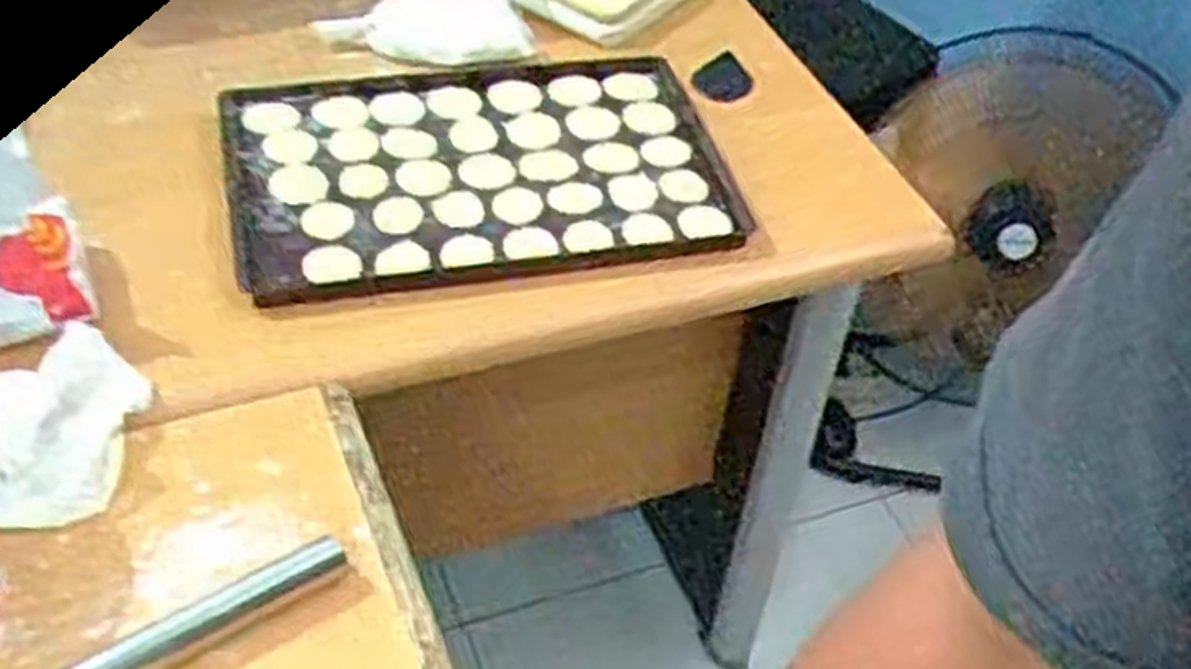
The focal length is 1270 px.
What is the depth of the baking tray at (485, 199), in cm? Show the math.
Edges: (227, 202), (713, 144)
Real span ~ 37.3 cm
Span in pixels = sqrt((713 - 227)**2 + (202 - 144)**2) = 489 px
Distance from the camera = focal length * real span / span in pixels = 1270 * 37.3 / 489 = 96.9 cm
